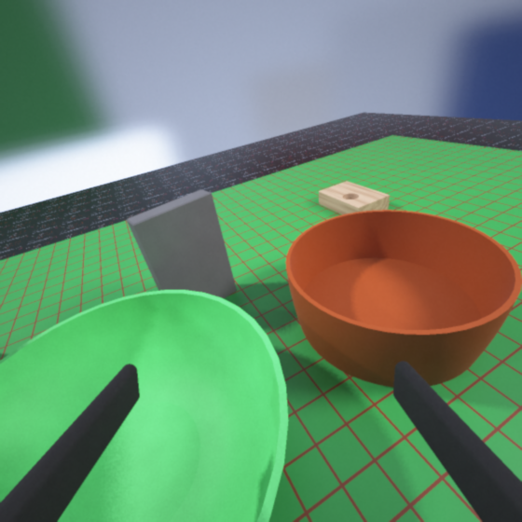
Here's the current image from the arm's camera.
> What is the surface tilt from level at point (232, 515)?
About 43 degrees.
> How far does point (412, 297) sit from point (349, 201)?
About 155mm.
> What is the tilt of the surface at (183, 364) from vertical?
About 54 degrees.
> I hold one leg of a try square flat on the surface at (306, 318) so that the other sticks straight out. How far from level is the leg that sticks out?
About 6 degrees.
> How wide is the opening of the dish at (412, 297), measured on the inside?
About 124mm.
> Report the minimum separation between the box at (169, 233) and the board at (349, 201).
About 163mm.
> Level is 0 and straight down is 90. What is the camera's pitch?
About 34 degrees.
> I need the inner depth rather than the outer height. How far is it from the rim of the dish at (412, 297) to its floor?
About 43mm.
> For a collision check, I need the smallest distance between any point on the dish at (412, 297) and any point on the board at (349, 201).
About 78mm.
